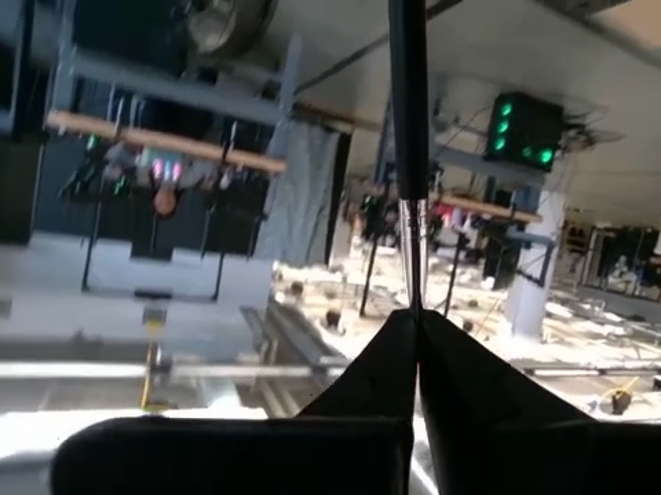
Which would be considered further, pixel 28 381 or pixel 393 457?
pixel 28 381

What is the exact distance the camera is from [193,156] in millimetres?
2801

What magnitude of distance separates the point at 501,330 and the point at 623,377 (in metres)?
1.574

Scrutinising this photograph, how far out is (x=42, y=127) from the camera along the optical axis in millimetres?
2824

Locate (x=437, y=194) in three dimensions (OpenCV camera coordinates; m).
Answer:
(0.777, -0.383, 3.176)

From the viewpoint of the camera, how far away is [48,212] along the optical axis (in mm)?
3677

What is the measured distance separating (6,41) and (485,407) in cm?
397.9

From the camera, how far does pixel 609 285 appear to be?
5.314m

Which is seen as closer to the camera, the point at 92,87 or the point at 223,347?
the point at 92,87

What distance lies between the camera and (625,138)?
3.328 meters

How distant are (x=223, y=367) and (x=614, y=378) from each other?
4224 mm

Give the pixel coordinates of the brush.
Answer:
(406, 138)

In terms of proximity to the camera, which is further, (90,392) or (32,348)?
(32,348)

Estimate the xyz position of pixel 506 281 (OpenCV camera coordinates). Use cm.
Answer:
(168.9, 32.4, 413.8)

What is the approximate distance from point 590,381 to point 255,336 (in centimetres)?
366.2

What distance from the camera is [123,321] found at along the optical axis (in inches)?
163.79

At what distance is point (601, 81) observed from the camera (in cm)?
243.7

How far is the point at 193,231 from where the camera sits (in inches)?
161.13
